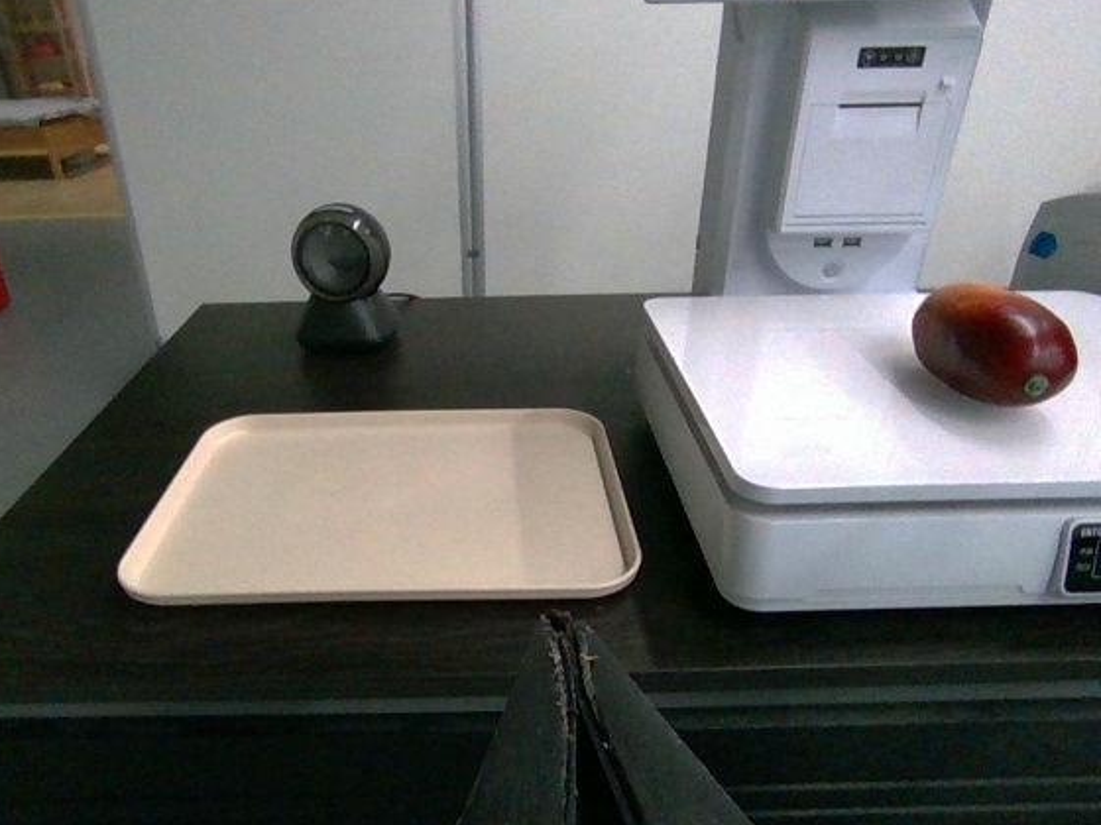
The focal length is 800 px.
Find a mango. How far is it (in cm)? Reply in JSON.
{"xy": [993, 342], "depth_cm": 41.1}
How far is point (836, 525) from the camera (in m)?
0.377
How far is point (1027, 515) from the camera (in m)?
0.375
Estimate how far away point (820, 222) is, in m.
0.616
